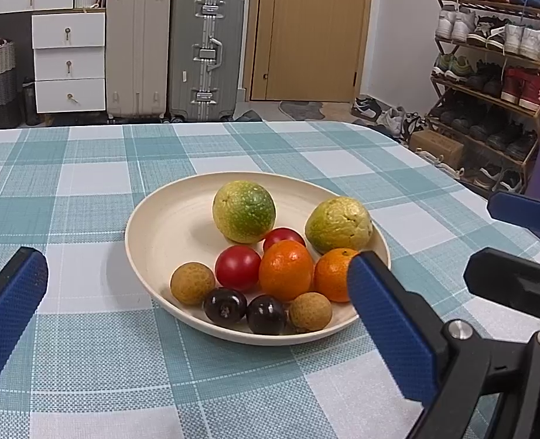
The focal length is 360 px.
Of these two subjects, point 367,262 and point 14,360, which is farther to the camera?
point 14,360

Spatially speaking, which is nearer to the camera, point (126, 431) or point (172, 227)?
point (126, 431)

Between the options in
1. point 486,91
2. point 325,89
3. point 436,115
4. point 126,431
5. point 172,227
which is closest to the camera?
point 126,431

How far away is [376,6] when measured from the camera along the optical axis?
2192 mm

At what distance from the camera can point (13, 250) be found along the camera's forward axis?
0.745ft

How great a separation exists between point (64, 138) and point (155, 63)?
1242 mm

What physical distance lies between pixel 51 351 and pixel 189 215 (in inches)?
6.54

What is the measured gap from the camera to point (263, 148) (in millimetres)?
471

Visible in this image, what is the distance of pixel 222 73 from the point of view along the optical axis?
1585 mm

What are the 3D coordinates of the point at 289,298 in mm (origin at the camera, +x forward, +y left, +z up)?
(226, -14, -50)

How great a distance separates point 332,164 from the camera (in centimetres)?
45.8

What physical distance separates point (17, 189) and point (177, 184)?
0.551ft

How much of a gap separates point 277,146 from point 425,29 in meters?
1.997

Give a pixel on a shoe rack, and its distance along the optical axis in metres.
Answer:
[494,72], 1.385 metres

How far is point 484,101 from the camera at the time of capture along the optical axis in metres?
1.576

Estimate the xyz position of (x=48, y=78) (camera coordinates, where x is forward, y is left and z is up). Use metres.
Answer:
(1.297, 0.980, 0.606)

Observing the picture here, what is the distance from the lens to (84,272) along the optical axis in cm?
23.2

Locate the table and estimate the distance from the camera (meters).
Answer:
(89, 366), 0.173 meters

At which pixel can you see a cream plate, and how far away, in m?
(160, 242), 0.268 m

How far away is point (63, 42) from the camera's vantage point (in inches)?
48.37
